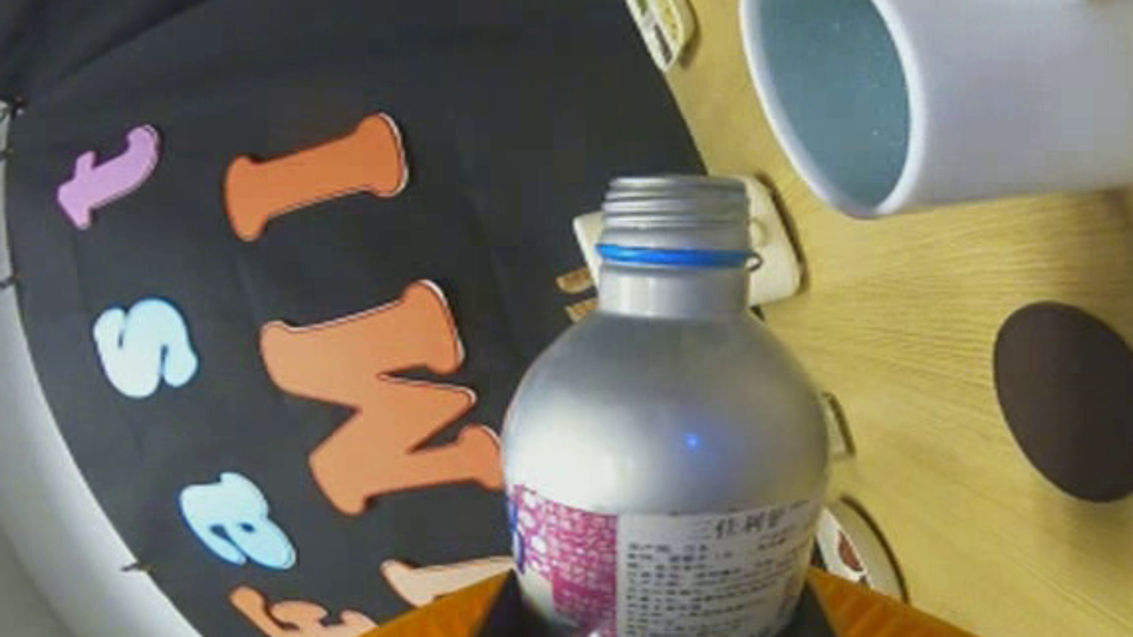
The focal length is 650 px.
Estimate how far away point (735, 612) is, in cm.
10.8
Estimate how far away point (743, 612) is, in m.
0.11
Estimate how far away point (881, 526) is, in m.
0.53
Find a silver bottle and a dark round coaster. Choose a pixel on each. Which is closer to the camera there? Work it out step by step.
Silver bottle: at (665, 437), depth ≈ 9.8 cm
Dark round coaster: at (1070, 378), depth ≈ 23.6 cm
Comparison: 9.8 < 23.6
Answer: silver bottle
